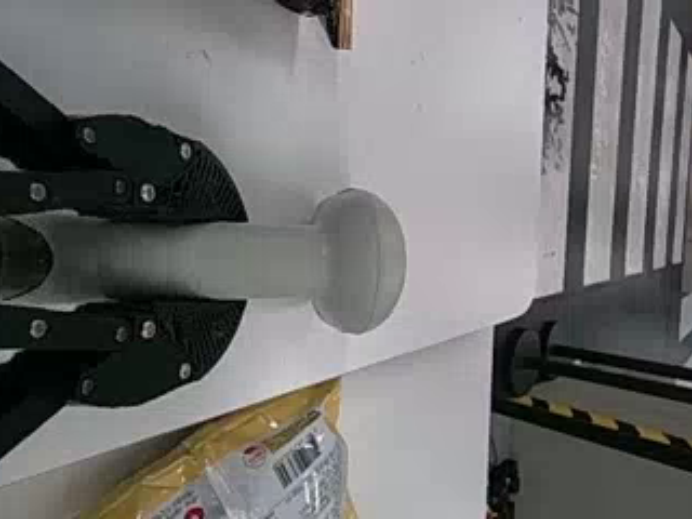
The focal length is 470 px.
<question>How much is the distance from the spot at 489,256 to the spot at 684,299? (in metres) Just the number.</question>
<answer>6.426</answer>
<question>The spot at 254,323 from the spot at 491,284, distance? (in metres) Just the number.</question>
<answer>0.251</answer>
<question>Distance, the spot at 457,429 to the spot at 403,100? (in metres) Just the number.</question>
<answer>0.343</answer>
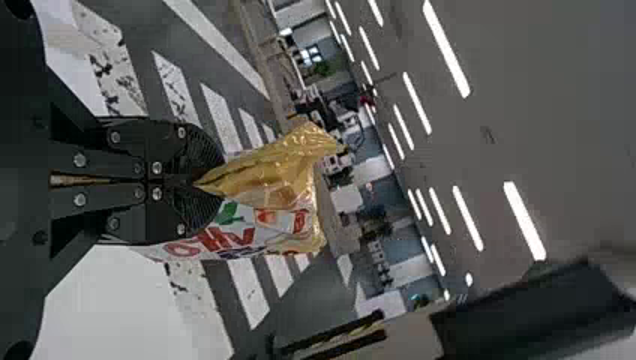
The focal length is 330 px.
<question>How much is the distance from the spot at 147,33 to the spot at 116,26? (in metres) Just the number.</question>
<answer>0.423</answer>
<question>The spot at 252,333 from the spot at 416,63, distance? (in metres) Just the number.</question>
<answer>4.836</answer>
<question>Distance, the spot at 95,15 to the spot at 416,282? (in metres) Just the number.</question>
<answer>14.070</answer>
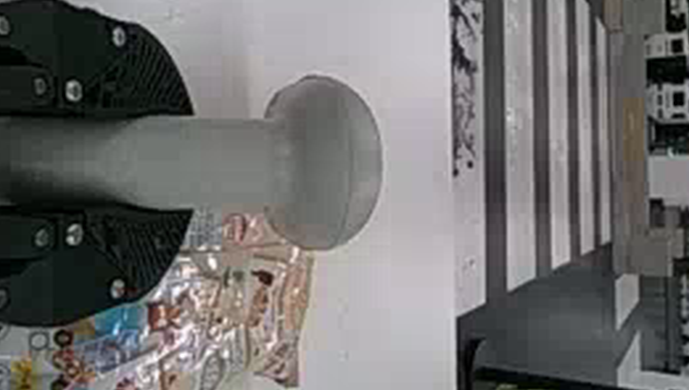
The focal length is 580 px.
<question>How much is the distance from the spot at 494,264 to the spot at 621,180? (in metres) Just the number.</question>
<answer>3.998</answer>
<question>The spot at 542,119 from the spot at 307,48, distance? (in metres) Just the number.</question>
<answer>3.564</answer>
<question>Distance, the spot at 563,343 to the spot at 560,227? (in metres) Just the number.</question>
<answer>0.847</answer>
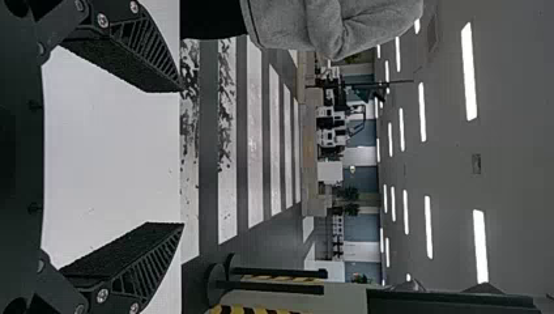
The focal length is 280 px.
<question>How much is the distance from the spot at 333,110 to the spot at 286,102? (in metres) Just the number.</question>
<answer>4.238</answer>
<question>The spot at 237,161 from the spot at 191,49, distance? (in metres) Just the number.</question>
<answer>1.183</answer>
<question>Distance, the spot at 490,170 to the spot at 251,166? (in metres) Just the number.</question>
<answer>2.746</answer>
